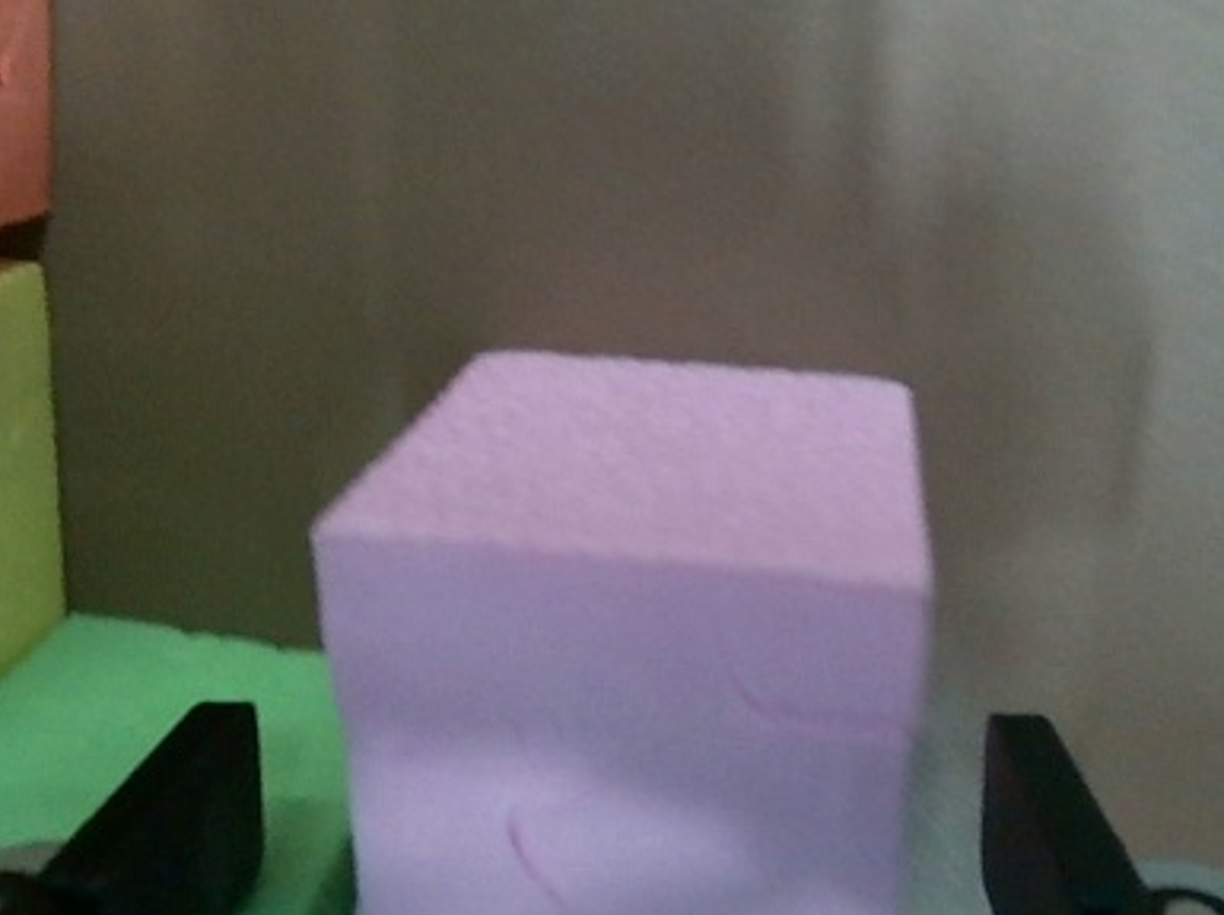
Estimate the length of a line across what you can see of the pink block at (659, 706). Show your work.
Physical span ~ 5.6 cm
Edges: (341, 706), (917, 706)
Apparent span = 917 - 341 = 576 px
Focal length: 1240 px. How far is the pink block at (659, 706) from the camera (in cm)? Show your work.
Distance = focal length * physical span / apparent span = 1240 * 5.6 / 576 = 12.1 cm
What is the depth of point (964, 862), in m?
0.19
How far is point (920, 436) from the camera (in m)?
0.17
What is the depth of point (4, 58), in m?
0.16
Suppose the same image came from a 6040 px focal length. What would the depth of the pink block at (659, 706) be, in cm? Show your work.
Distance = focal length * physical span / apparent span = 6040 * 5.6 / 576 = 58.7 cm
